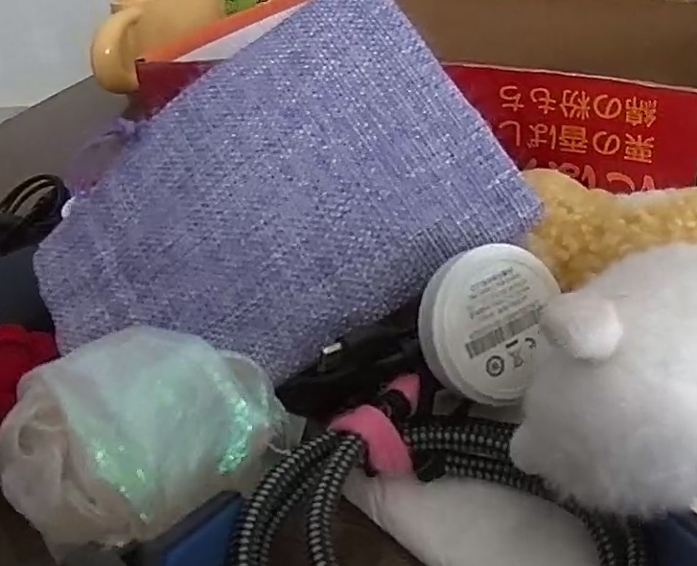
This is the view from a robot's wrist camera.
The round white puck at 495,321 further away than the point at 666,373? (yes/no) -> yes
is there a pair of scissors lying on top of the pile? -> no, i don't see any scissors on the pile.
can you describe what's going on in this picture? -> it's a cluttered pile of small items, with a woven purple pouch, a round white device with a printed label, and a coiled braided cable held by a pink strap. there's also fluffy white plush, a shimmery sheer bundle, and some red packaging with japanese writing that looks upside down.
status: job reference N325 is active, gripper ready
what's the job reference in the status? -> the job reference is N325.
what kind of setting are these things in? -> a cluttered pile of household items
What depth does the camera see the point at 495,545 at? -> 0.152 m
